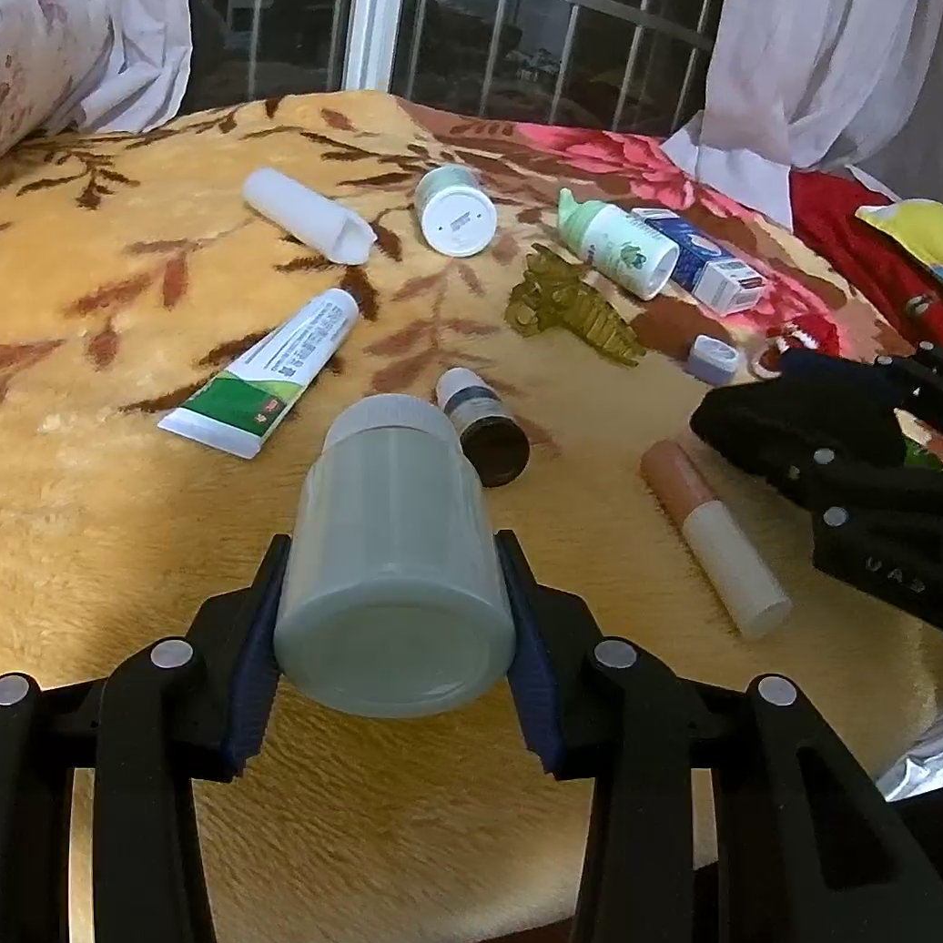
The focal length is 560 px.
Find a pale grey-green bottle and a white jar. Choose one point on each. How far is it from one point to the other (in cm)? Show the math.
Pale grey-green bottle: pixel (393, 516), depth ≈ 9.3 cm
White jar: pixel (454, 211), depth ≈ 32.2 cm
Difference in the image plane ≈ 14.4 cm
Depth difference = 32.2 − 9.3 = 22.9 cm
Distance = √(difference in the image plane² + depth difference²) = √(14.4² + 22.9²) = 27.1 cm
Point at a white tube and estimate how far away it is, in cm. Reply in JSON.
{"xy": [307, 216], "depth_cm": 29.6}
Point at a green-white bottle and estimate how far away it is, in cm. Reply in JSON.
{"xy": [616, 252], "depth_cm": 34.0}
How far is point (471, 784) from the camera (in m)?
0.106
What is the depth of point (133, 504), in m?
0.152
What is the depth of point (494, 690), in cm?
12.3
